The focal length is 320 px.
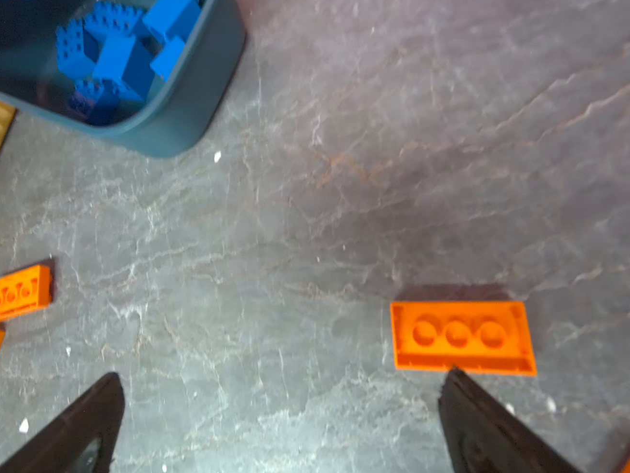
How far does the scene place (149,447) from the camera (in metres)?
0.214

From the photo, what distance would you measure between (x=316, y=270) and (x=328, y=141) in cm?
8.6

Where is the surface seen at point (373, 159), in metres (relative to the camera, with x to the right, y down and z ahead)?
(0.038, -0.050, 0.223)

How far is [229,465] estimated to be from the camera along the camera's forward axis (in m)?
0.203

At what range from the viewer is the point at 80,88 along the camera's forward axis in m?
0.258

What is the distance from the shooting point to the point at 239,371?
0.213 metres

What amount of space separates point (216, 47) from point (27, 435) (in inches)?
11.94

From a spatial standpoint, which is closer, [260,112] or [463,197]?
[463,197]

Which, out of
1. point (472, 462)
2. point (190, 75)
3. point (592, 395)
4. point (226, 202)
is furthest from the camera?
point (226, 202)

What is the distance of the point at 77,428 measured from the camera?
74mm

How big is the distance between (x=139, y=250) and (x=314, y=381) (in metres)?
0.160

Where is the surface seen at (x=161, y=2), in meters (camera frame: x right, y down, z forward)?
(-0.130, -0.186, 0.247)

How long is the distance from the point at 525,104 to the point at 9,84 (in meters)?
0.432

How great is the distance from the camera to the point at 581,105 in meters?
0.205

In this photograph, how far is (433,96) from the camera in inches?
8.81

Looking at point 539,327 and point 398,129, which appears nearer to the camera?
point 539,327

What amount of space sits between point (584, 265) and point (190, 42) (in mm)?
254

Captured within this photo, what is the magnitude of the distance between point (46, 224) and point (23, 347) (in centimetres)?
9.7

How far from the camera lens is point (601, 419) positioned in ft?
0.583

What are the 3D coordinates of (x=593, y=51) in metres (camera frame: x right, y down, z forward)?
(0.167, -0.106, 0.209)

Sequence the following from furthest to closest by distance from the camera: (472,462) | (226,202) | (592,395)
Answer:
(226,202), (592,395), (472,462)

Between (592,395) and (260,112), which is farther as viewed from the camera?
(260,112)

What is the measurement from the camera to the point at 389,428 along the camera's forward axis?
19.3 centimetres
